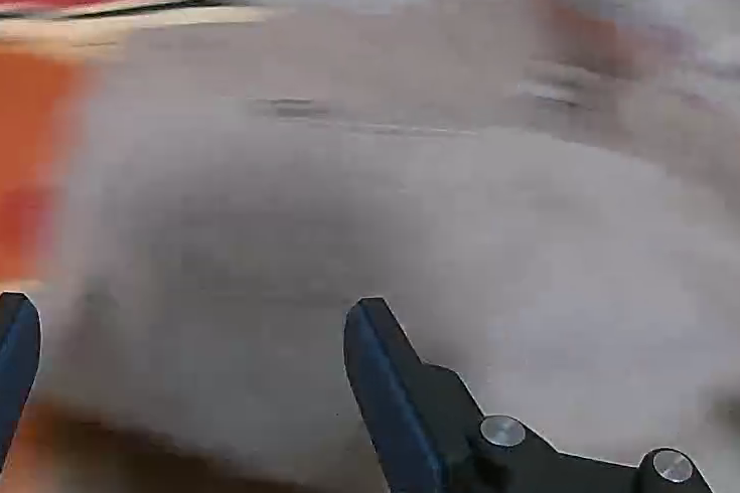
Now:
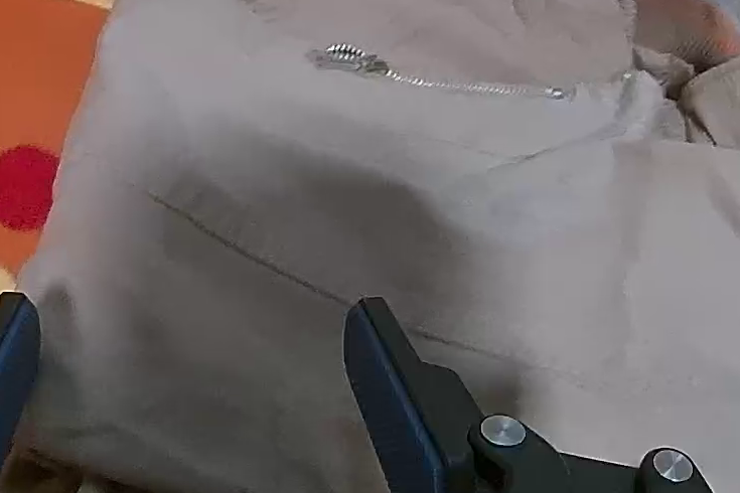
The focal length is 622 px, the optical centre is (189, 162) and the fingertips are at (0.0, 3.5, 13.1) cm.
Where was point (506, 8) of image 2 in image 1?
[448, 49]
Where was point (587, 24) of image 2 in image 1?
[519, 63]
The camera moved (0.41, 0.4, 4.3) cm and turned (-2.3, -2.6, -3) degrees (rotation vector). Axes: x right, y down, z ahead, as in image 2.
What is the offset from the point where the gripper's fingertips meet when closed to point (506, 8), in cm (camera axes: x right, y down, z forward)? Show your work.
Match in image 1: (448, 49)
Lens distortion: too large to triangulate
Depth ≈ 24.0 cm
Right of the camera ≈ 13.8 cm
Down from the camera ≈ -6.7 cm
From the fingertips = (right, down, depth) − fingertips = (13.8, -6.7, 24.0) − (0.0, 3.5, 13.1) = (13.8, -10.2, 10.9) cm
Between the fingers? no
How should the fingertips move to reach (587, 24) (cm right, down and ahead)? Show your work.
Match in image 1: (519, 63)
Lens distortion: too large to triangulate
Depth ≈ 23.0 cm
Right of the camera ≈ 17.6 cm
Down from the camera ≈ -6.1 cm
From the fingertips = (right, down, depth) − fingertips = (17.6, -6.1, 23.0) − (0.0, 3.5, 13.1) = (17.6, -9.6, 9.9) cm
Between the fingers? no
